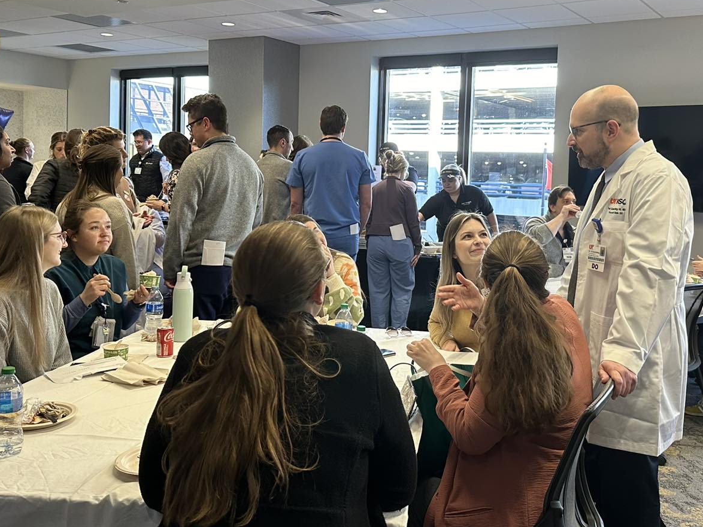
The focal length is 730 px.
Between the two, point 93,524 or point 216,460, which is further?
point 93,524

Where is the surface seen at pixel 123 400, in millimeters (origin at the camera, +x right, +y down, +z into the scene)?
(-633, 380, 2027)

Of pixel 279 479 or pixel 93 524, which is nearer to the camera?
pixel 279 479

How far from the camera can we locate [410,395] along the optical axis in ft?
6.74

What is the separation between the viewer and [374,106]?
8.32 metres

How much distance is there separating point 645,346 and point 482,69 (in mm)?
6388

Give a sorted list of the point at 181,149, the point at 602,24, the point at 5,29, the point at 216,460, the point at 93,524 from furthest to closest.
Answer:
the point at 5,29 → the point at 602,24 → the point at 181,149 → the point at 93,524 → the point at 216,460

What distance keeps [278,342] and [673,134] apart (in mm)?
6148

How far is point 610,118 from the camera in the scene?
7.58 ft

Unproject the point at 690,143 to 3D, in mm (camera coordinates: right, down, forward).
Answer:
(2962, -1053, 6417)

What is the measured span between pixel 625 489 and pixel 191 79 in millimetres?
9061

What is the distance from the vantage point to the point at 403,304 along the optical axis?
18.5 feet

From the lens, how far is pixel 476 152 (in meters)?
8.08

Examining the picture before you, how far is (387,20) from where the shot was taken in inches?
275

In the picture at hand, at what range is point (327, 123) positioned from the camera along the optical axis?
15.9ft

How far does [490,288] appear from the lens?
1.83 meters

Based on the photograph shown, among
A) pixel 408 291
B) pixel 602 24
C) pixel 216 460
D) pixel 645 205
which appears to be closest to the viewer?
pixel 216 460

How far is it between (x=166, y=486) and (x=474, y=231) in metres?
1.91

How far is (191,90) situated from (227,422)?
9.57 metres

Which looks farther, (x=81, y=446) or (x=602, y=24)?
(x=602, y=24)

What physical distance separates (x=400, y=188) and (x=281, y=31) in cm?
310

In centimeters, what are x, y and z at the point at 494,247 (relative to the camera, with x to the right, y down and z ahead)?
(36, -4, 182)

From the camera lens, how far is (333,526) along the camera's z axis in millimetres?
1215
